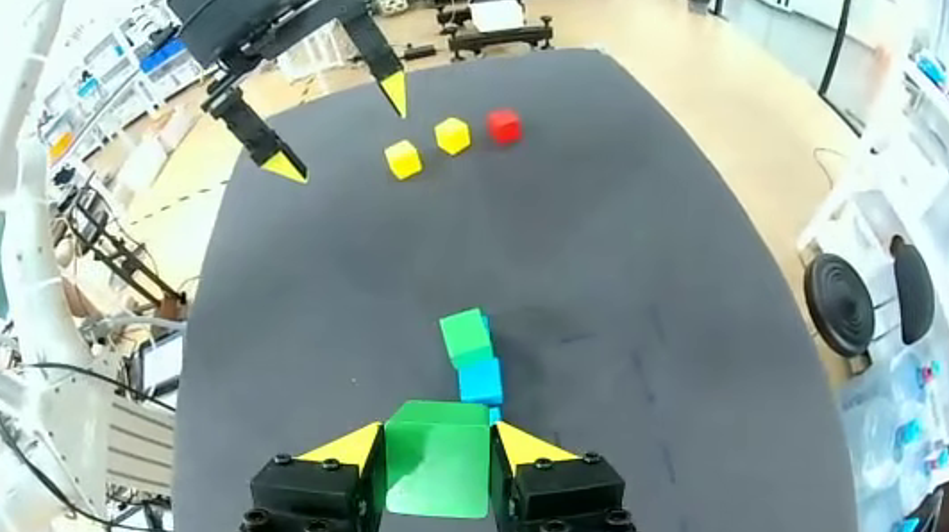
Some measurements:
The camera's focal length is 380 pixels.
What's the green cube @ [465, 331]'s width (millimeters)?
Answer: 32
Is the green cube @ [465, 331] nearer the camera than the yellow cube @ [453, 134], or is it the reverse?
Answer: green cube
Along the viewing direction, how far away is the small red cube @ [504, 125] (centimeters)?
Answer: 42.5
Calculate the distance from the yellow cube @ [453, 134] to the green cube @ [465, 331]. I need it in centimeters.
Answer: 27.1
